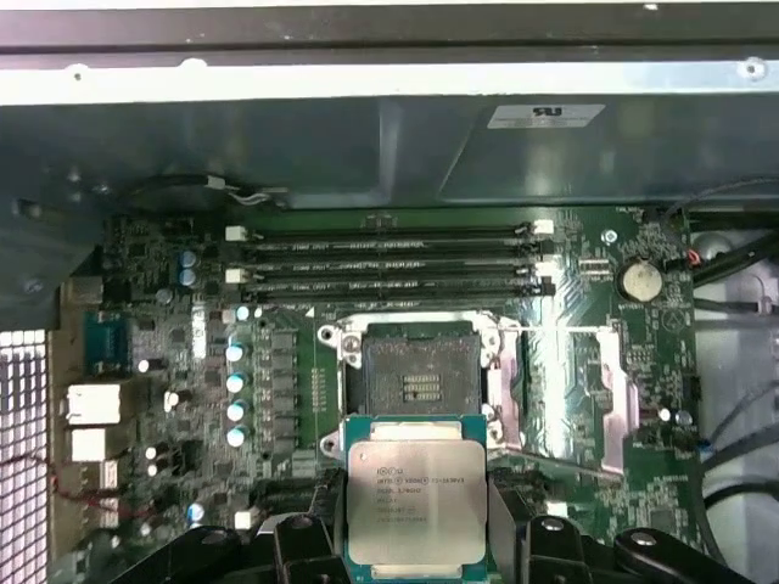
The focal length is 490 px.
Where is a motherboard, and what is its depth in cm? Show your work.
Pixel: (269, 327)
Edges: (84, 384), (693, 372)
Size in the image = √((693 - 84)² + (384 - 372)²) = 609 px
Actual size ≈ 29.5 cm
Distance from the camera = focal length × actual size / size in the image = 490 × 29.5 / 609 = 23.7 cm
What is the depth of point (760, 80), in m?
0.098
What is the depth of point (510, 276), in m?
0.243
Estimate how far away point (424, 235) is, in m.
0.243
